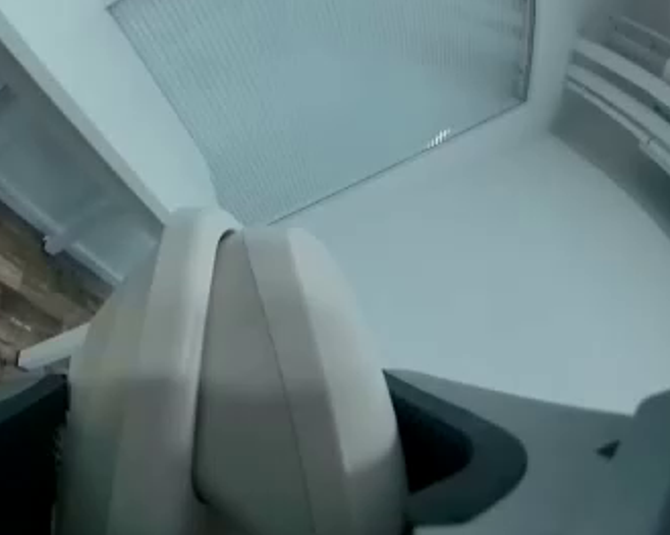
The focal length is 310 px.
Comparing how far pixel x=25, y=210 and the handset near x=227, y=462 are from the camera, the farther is pixel x=25, y=210.
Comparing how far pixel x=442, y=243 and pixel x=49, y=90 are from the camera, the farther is pixel x=442, y=243.
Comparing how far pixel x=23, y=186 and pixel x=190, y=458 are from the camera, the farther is pixel x=23, y=186.
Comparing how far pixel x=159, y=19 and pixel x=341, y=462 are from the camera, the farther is pixel x=159, y=19.
